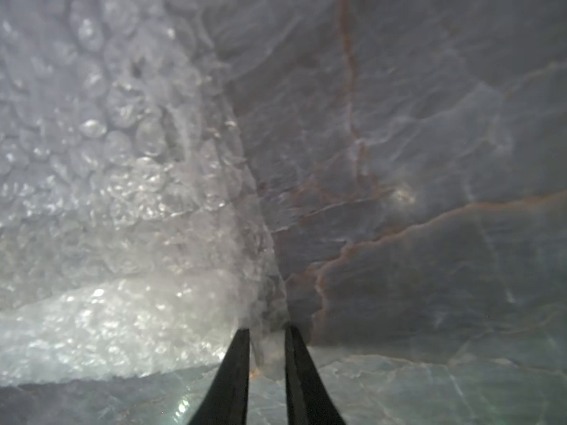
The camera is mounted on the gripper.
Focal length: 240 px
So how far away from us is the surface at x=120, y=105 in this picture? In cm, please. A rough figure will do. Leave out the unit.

7

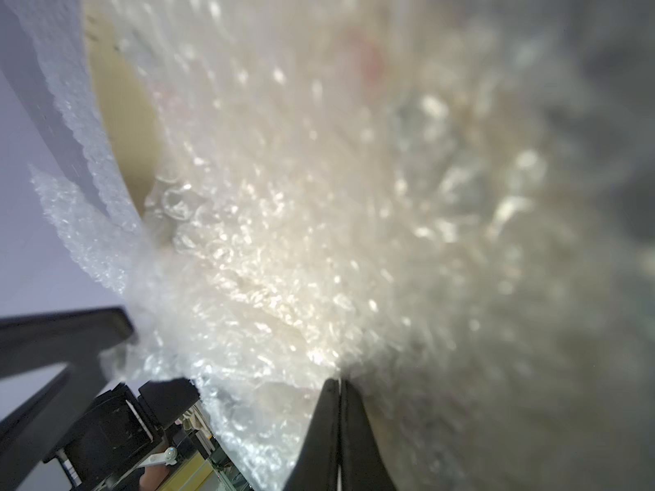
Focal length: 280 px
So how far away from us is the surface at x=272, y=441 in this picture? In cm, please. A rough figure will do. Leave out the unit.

13

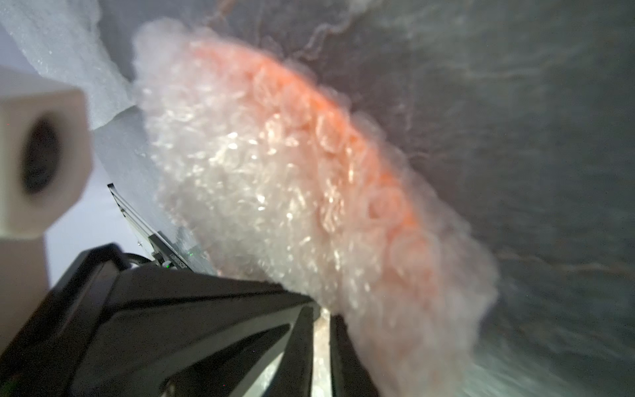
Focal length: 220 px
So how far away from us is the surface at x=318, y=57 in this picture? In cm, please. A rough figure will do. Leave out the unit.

6

